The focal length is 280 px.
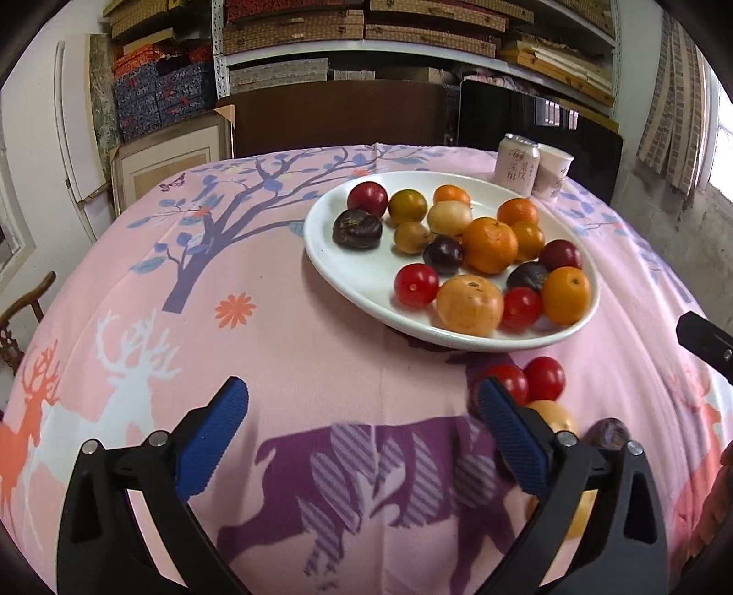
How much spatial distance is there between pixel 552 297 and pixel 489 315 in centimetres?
4.6

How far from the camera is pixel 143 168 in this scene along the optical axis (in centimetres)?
82.5

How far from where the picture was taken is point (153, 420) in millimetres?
126

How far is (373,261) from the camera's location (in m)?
0.22

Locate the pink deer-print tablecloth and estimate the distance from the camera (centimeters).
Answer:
(298,348), 17.0 centimeters

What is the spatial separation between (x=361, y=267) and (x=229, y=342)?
11.2 cm

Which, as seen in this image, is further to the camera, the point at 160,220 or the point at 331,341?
the point at 160,220

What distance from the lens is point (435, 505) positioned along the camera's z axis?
10.5cm

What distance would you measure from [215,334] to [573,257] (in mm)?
277

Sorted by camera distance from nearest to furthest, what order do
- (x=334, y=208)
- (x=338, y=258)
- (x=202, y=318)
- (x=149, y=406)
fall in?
(x=149, y=406), (x=202, y=318), (x=338, y=258), (x=334, y=208)

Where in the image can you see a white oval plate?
(339, 270)

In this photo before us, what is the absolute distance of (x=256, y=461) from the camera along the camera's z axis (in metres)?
0.12

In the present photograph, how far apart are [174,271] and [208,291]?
0.199 feet

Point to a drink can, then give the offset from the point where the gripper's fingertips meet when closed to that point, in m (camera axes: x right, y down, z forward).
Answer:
(516, 167), offset (0.219, -0.226, 0.195)

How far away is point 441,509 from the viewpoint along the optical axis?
0.341 feet

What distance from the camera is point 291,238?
10.02 inches

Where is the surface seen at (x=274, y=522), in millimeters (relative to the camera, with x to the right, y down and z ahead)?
(-41, 104, 98)

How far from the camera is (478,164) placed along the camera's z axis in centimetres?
44.8

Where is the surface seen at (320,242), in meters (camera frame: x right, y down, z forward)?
(-0.032, -0.046, 0.213)

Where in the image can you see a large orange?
[490,245]

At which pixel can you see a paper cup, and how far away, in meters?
[555, 176], 0.330 meters
